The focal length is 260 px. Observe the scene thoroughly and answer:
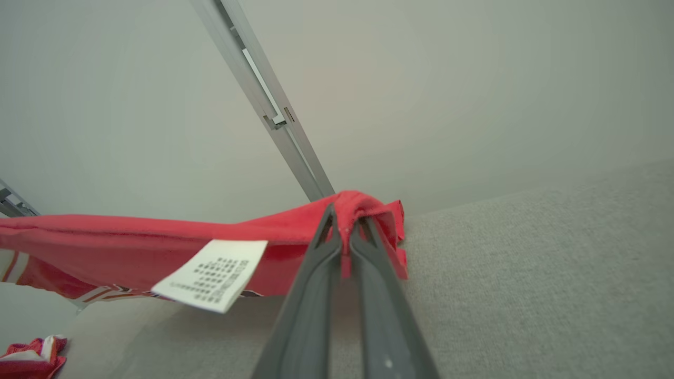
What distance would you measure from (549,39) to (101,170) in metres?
1.086

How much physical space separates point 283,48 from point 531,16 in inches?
16.62

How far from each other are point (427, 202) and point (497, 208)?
0.341 m

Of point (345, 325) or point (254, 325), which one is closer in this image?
point (345, 325)

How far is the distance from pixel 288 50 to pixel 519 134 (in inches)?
18.80

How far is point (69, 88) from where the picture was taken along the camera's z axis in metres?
0.597

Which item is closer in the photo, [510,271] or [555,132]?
[510,271]

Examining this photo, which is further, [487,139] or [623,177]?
[487,139]

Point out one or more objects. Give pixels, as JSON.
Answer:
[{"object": "white care label", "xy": [210, 273]}]

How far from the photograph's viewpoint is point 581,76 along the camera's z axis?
44.0 cm

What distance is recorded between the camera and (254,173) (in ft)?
2.169

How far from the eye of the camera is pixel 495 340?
18.0 centimetres

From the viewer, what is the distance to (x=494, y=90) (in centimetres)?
47.4

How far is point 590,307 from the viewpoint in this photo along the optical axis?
0.173 m

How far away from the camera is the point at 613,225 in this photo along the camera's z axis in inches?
8.51

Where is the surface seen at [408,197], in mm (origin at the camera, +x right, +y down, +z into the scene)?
(171, 23, 627)

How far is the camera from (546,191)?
0.282 metres

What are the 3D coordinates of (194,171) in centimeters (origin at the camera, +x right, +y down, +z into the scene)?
(-37.6, -4.3, 68.2)
